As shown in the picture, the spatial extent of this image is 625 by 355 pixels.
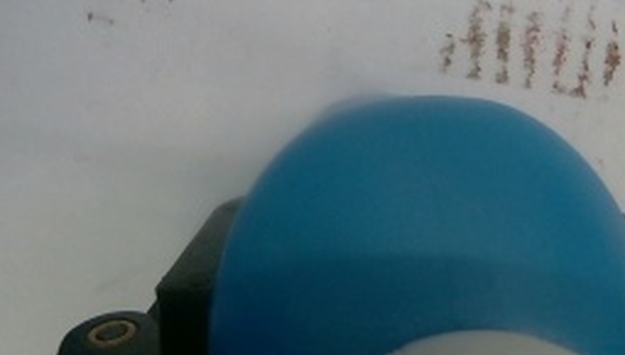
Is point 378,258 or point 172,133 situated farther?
point 172,133

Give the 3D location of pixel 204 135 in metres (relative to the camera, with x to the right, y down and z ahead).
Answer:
(-0.042, -0.016, 0.216)

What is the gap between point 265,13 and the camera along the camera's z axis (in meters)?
0.21

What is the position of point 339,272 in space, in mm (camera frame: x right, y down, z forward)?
(4, 13, 71)

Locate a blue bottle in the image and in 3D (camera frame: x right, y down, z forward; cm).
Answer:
(430, 270), at (1.6, 1.2, 6.9)

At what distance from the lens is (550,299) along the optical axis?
67 mm

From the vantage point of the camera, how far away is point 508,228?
0.237ft

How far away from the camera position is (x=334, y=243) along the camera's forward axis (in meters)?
0.07

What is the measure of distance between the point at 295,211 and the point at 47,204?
0.584ft

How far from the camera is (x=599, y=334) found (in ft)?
0.22

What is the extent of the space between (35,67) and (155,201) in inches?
2.68

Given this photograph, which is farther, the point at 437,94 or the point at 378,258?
the point at 437,94

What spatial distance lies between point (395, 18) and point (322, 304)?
0.16m

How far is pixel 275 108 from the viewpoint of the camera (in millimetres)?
213

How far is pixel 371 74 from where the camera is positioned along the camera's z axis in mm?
210

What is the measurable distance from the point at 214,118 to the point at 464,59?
0.10 m

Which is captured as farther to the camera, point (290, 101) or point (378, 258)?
point (290, 101)

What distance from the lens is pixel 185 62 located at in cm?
21.3
